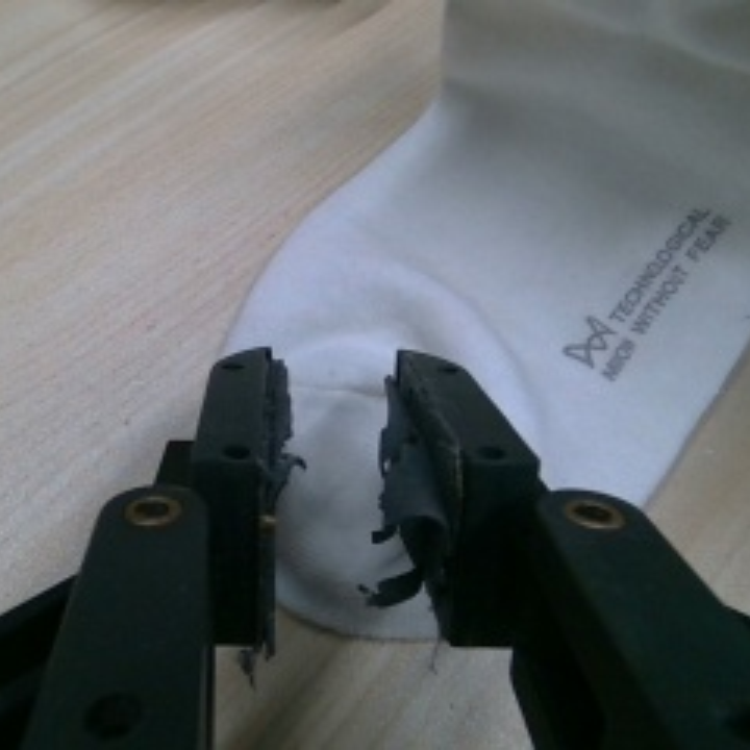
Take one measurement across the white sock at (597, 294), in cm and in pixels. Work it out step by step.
Real size ≈ 8.3 cm
Edges: (404, 134), (715, 391)
Size in the image = √((715 - 404)² + (391 - 134)²) = 403 px
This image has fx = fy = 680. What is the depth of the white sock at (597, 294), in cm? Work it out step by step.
Depth = focal length × real size / size in the image = 680 × 8.3 / 403 = 14.0 cm
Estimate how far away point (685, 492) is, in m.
0.119
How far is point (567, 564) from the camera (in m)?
0.057
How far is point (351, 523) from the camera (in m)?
0.097
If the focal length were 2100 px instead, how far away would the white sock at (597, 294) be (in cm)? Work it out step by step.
Depth = focal length × real size / size in the image = 2100 × 8.3 / 403 = 43.3 cm
